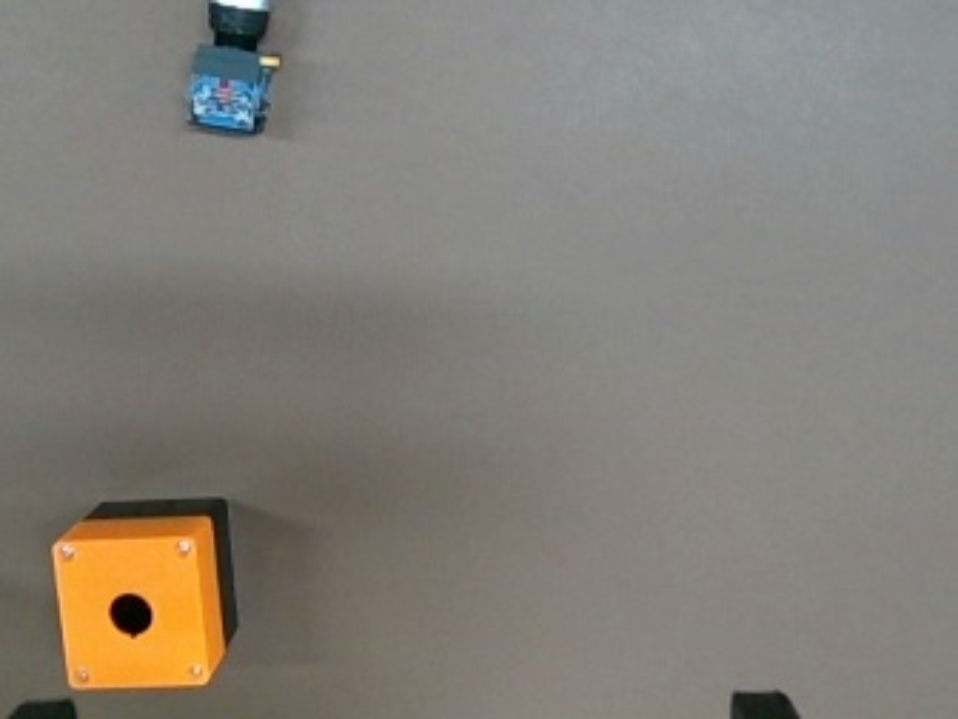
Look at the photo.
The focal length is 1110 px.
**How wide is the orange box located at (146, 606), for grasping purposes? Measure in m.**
0.086 m, roughly.

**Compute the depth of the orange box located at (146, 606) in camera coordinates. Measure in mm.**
It's roughly 556 mm from the lens.

